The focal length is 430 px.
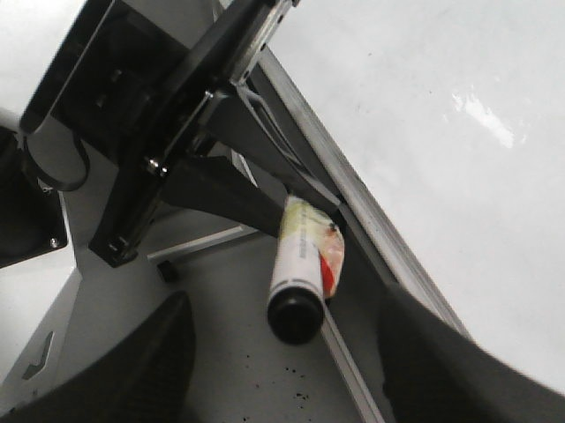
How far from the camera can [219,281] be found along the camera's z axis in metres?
1.27

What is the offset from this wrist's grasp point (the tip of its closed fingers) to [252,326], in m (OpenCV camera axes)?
(-0.095, 0.311, 1.077)

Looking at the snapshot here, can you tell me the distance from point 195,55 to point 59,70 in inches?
2.27

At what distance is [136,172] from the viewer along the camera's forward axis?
18.5 centimetres

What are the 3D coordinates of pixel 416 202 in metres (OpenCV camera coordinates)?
(0.091, 0.000, 0.303)

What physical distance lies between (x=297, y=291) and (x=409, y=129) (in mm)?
243

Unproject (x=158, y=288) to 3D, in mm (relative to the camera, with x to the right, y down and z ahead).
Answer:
(-372, 252, 1263)

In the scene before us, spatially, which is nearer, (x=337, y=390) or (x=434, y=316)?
(x=434, y=316)

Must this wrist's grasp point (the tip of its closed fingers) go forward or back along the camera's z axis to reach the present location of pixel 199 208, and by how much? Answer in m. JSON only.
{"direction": "forward", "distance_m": 0.073}

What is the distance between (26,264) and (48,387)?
13.3 centimetres

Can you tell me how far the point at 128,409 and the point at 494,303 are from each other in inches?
9.33

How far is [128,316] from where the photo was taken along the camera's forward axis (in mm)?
1218

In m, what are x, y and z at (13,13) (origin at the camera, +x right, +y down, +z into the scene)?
(-0.074, -0.051, 0.118)

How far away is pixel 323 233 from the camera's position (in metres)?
0.15

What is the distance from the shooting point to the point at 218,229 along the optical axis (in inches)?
53.34

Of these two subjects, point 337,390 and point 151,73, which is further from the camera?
point 337,390

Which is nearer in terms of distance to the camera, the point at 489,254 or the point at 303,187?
the point at 303,187

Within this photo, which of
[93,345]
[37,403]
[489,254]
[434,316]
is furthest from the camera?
[93,345]

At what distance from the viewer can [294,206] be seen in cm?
17.6

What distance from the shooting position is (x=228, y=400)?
1.08 metres

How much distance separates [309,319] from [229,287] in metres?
1.19

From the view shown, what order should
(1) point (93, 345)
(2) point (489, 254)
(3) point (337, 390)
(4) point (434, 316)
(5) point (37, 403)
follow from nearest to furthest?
(5) point (37, 403)
(4) point (434, 316)
(2) point (489, 254)
(3) point (337, 390)
(1) point (93, 345)

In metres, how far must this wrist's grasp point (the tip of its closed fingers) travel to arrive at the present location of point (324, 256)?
0.03

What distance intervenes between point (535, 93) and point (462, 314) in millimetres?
138

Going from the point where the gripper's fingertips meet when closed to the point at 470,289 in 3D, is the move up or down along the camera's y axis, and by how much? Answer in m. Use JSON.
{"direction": "down", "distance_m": 0.021}

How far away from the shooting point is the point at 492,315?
0.831 feet

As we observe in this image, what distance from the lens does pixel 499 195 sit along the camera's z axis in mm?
262
